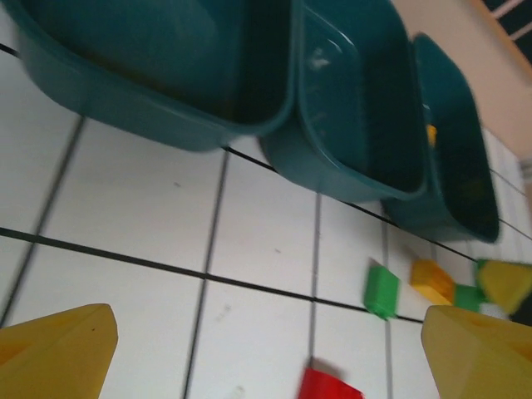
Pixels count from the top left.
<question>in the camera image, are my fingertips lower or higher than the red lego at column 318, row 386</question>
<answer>higher</answer>
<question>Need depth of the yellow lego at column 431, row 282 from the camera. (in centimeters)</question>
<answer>34.3 centimetres</answer>
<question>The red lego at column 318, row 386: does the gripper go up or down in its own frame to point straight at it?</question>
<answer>down</answer>
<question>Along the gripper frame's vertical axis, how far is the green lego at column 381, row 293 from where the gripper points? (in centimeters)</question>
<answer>down 13.7 centimetres</answer>
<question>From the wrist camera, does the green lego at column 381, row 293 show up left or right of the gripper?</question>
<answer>right</answer>
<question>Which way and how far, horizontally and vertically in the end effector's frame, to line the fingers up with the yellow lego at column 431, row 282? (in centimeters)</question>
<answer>right 17.2 centimetres and down 15.6 centimetres</answer>
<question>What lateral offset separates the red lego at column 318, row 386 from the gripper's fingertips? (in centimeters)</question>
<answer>right 3.7 centimetres</answer>
